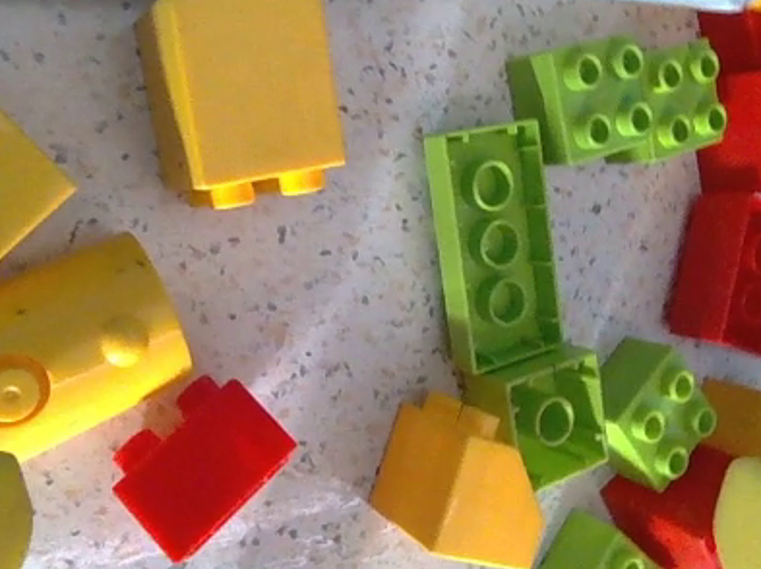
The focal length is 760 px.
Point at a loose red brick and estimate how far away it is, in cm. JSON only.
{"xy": [202, 465], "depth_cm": 14.6}
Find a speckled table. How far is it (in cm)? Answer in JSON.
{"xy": [361, 316], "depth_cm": 19.6}
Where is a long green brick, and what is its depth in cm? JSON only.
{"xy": [492, 240], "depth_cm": 20.6}
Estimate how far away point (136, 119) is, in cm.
16.8
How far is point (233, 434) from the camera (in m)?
0.150
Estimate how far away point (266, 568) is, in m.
0.186
